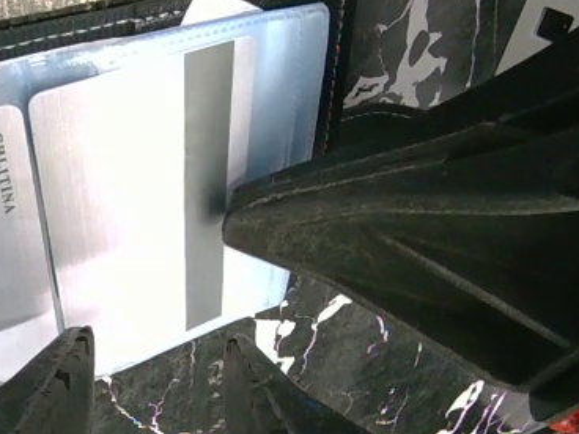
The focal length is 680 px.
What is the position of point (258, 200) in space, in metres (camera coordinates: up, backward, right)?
(0.004, -0.163, -0.008)

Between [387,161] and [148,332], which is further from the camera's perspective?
[148,332]

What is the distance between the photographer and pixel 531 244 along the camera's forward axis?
15.1 centimetres

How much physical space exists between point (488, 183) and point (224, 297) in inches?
3.37

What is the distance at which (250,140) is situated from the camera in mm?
169

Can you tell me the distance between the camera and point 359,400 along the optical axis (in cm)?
30.8

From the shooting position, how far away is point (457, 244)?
0.154 m

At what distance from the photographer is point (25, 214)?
0.134m

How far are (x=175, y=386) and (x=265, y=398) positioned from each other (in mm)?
125

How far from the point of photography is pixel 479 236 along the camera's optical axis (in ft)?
0.498

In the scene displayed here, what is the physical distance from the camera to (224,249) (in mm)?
183

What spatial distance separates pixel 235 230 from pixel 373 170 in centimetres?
3.6

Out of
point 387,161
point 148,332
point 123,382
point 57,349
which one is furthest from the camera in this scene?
point 123,382

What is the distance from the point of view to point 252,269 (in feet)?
0.642

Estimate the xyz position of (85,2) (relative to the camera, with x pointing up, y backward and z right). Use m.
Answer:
(0.043, -0.133, -0.040)

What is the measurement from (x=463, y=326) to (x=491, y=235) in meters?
0.031

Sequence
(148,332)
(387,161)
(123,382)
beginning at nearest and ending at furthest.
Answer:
1. (387,161)
2. (148,332)
3. (123,382)

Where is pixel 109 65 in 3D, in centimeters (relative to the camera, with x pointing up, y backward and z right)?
(3.0, -13.5, -3.6)

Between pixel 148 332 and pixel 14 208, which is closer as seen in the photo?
pixel 14 208

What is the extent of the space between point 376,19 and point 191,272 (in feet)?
0.266

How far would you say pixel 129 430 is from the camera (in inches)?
8.55

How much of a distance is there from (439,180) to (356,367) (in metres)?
0.161

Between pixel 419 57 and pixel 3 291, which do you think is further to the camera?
pixel 419 57
